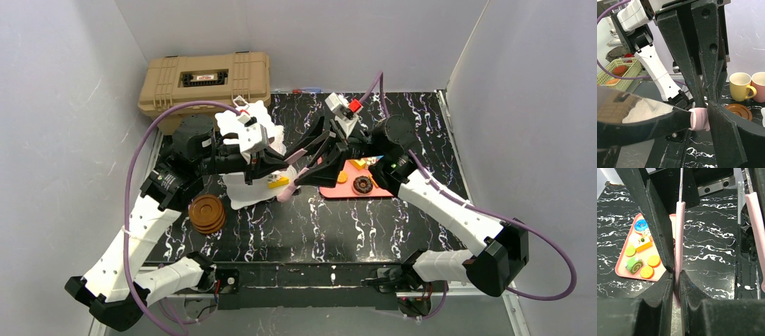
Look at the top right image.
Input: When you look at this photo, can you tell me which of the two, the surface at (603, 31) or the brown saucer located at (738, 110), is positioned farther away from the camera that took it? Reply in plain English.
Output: Comparing the brown saucer located at (738, 110) and the surface at (603, 31), the more distant object is the surface at (603, 31).
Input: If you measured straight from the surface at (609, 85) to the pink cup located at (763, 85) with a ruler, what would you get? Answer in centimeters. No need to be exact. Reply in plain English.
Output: distance from the surface at (609, 85) to the pink cup located at (763, 85) is roughly 73 cm
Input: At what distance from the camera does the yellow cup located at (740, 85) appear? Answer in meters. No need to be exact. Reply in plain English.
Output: Measured from the camera, the yellow cup located at (740, 85) is 0.57 m away.
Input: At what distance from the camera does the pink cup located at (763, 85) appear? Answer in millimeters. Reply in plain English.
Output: From the lens, the pink cup located at (763, 85) is about 547 mm away.
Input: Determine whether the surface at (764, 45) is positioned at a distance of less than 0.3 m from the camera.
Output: No
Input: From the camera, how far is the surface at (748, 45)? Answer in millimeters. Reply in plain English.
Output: In this image, the depth of the surface at (748, 45) is roughly 662 mm.
